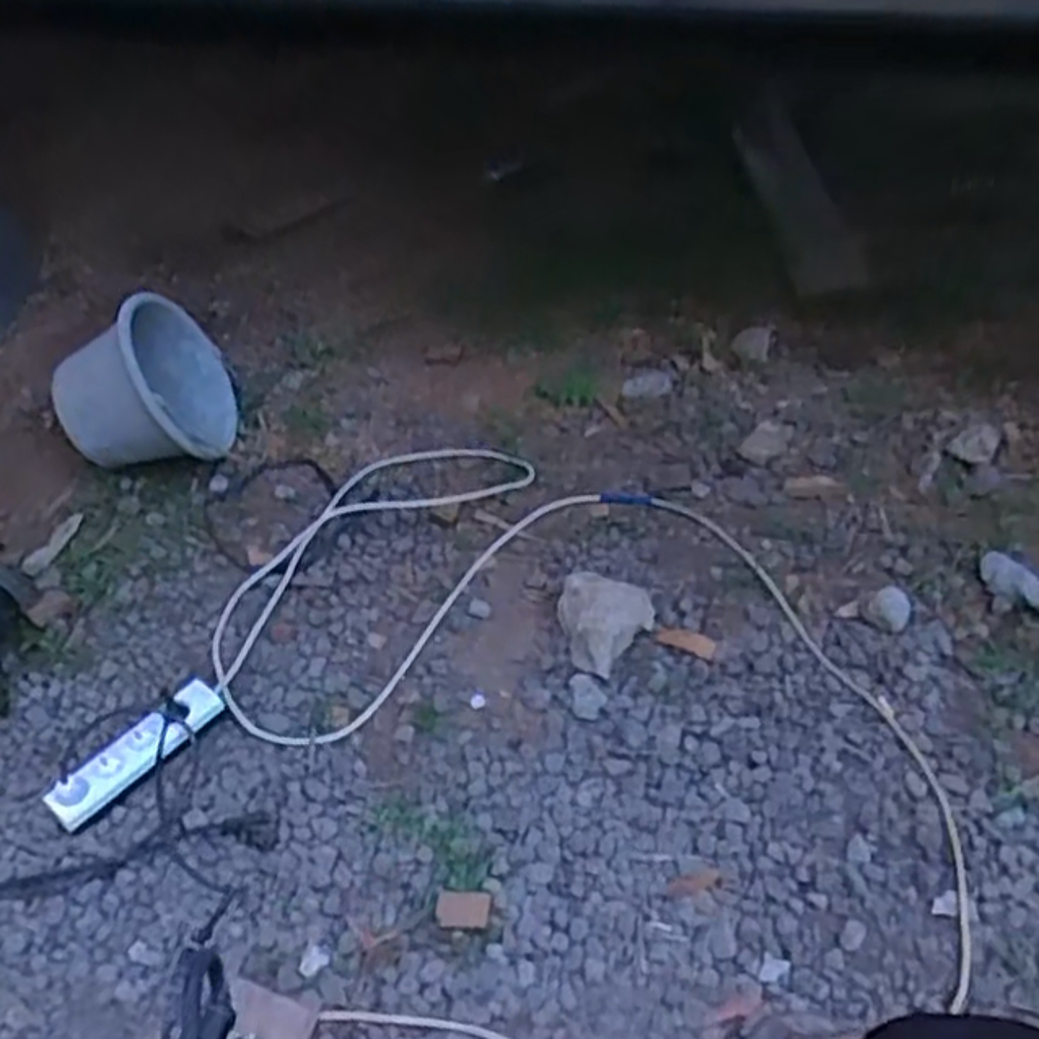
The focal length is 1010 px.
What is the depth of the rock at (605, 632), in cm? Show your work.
Opposite edges: (604, 576), (604, 680)
Real size: about 15.1 cm
Size in the image = 680 - 576 = 104 px
Depth = focal length * real size / size in the image = 1010 * 15.1 / 104 = 146.6 cm
